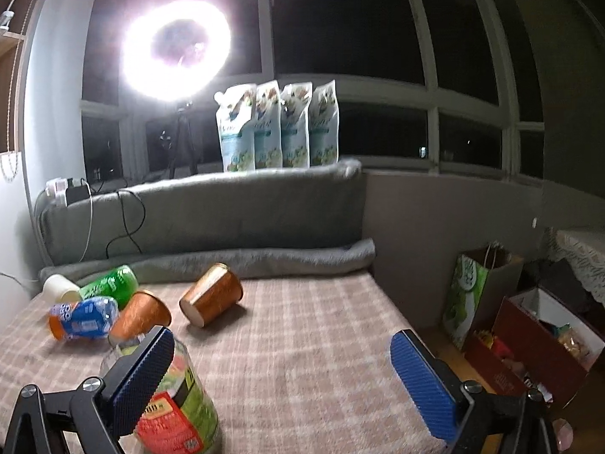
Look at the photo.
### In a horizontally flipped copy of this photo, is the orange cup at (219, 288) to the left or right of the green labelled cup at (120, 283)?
left

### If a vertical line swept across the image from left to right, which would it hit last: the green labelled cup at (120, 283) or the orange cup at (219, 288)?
the orange cup

